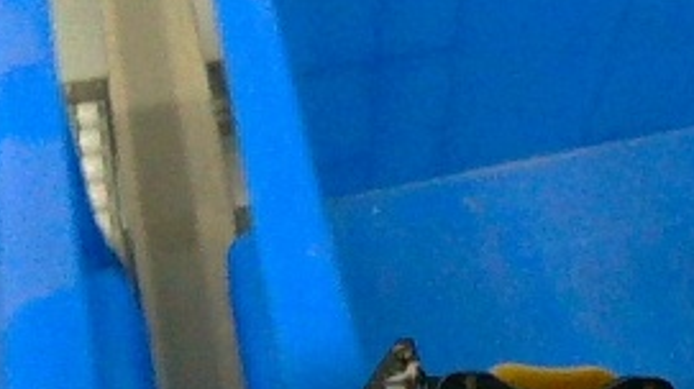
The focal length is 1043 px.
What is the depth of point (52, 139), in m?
0.222
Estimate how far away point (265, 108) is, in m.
0.235
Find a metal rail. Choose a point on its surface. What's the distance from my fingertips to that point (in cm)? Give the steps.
Where the fingertips would meet: at (587, 380), depth ≈ 10.0 cm
Metal rail: at (144, 118), depth ≈ 40.8 cm
Forward = object depth - fingertip depth = 40.8 - 10.0 = 30.8 cm
Right of the fingertips ≈ -14.7 cm
Down from the fingertips ≈ -3.3 cm
Distance = sqrt(forward^2 + right^2 + down^2) = sqrt(30.8^2 + (-14.7)^2 + (-3.3)^2) = 34.3 cm
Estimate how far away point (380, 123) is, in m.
0.382
